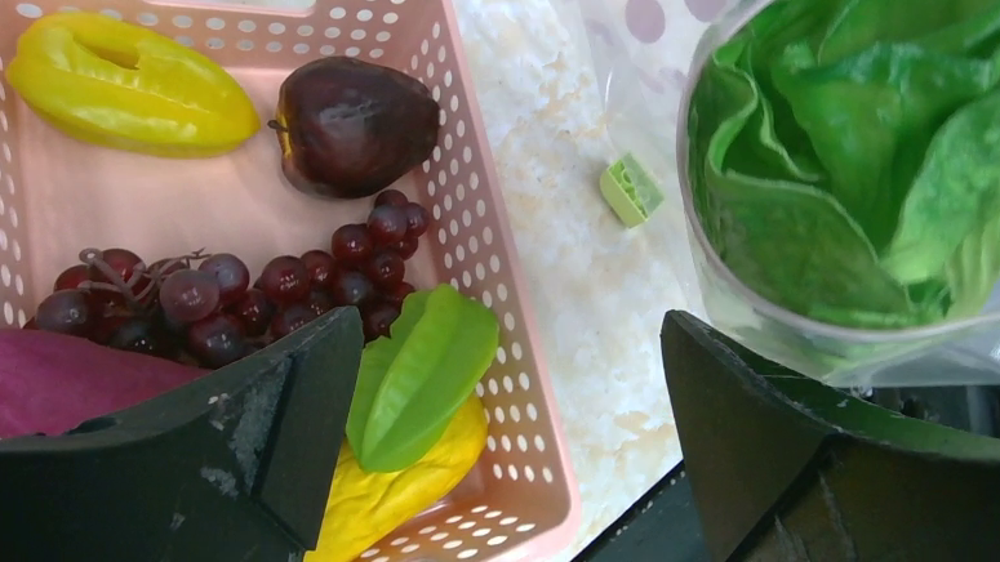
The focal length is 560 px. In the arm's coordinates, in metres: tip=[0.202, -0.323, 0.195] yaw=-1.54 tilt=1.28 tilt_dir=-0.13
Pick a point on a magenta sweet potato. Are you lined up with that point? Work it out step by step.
Magenta sweet potato: pixel (40, 380)
Where the gripper would land, going straight down: (392, 377)
Gap right in the picture ≈ -0.113 m
Gap up in the picture ≈ -0.013 m
Picture right, in the arm's axes = (cos(yaw), sin(yaw)) = (cos(-1.54), sin(-1.54)) = (0.031, -1.000)
Picture up, in the arm's axes = (-sin(yaw), cos(yaw)) = (1.000, 0.031)
Move = gap right * picture right + gap up * picture up = -0.113 * (0.031, -1.000) + (-0.013) * (1.000, 0.031) = (-0.017, 0.113) m
Goal = tip + move = (0.202, -0.323) + (-0.017, 0.113) = (0.185, -0.210) m
Distance to move = sqrt((-0.017)^2 + 0.113^2) = 0.114 m
Lined up (within 0.02 m)? 0.114 >= 0.02, so no
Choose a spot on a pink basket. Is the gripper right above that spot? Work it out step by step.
Pink basket: pixel (52, 195)
Where the gripper would land, going straight down: (392, 377)
Gap right in the picture ≈ -0.150 m
Gap up in the picture ≈ 0.083 m
Picture right, in the arm's axes = (cos(yaw), sin(yaw)) = (cos(-1.54), sin(-1.54)) = (0.031, -1.000)
Picture up, in the arm's axes = (-sin(yaw), cos(yaw)) = (1.000, 0.031)
Move = gap right * picture right + gap up * picture up = -0.150 * (0.031, -1.000) + 0.083 * (1.000, 0.031) = (0.078, 0.153) m
Goal = tip + move = (0.202, -0.323) + (0.078, 0.153) = (0.280, -0.170) m
Distance to move = sqrt(0.078^2 + 0.153^2) = 0.172 m
Lined up (within 0.02 m)? 0.172 >= 0.02, so no
